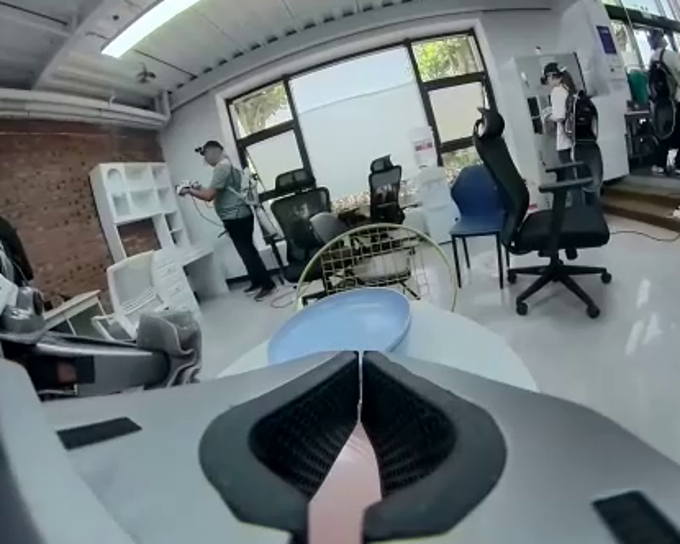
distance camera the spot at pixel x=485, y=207 Around 5.2 feet.
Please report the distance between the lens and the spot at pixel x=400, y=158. Around 9.2 feet.
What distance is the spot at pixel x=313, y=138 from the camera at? Around 9.5 feet.
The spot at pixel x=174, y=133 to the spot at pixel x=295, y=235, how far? Around 8.6 feet.
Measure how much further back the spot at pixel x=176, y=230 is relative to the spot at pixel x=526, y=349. Around 6.1 feet.
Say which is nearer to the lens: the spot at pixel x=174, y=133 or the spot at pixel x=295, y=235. The spot at pixel x=295, y=235.
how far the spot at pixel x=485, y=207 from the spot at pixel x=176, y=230 Around 11.1 feet.
